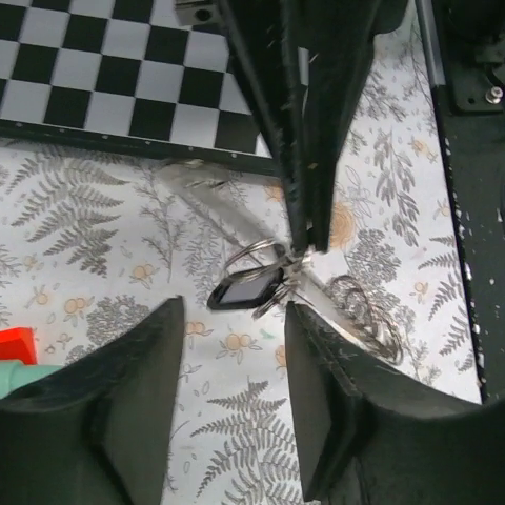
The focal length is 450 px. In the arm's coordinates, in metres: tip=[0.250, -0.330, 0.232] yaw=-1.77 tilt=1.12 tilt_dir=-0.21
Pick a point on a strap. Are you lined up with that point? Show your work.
Strap: at (213, 202)
Where the gripper would land if it went straight down: (226, 348)
Gap right in the picture ≈ -0.013 m
Gap up in the picture ≈ 0.122 m
Picture right, in the arm's axes = (cos(yaw), sin(yaw)) = (cos(-1.77), sin(-1.77)) = (-0.198, -0.980)
Picture up, in the arm's axes = (-sin(yaw), cos(yaw)) = (0.980, -0.198)
Move = gap right * picture right + gap up * picture up = -0.013 * (-0.198, -0.980) + 0.122 * (0.980, -0.198) = (0.122, -0.011) m
Target = tip + move = (0.250, -0.330) + (0.122, -0.011) = (0.372, -0.341) m
Length of the move = sqrt(0.122^2 + (-0.011)^2) = 0.122 m
Lined up (within 0.02 m)? 0.122 >= 0.02, so no
